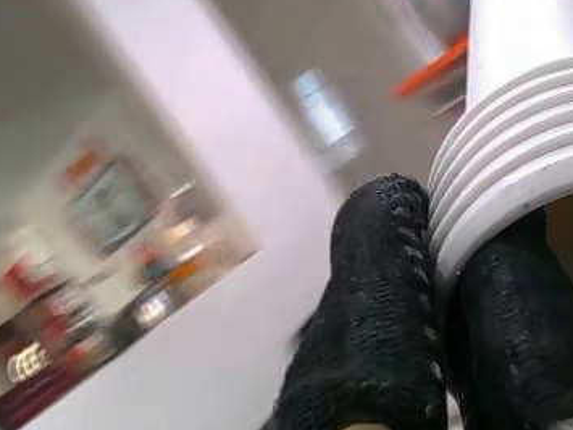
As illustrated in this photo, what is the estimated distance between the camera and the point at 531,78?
0.083 m

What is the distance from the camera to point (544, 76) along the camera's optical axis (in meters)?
0.081

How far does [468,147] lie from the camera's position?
0.264 feet

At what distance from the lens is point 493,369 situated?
0.061 m

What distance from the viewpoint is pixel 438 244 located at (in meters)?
0.075

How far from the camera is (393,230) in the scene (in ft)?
0.238

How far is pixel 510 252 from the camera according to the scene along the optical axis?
0.067 m

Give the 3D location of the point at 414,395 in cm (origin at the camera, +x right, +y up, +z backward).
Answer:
(1.2, -1.7, -6.0)

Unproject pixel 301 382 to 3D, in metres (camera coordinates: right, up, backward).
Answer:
(0.001, -0.016, -0.063)

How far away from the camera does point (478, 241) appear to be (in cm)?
7.1

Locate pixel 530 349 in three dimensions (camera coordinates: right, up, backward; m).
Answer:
(0.023, -0.013, -0.059)

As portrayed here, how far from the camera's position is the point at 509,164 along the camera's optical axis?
0.072m
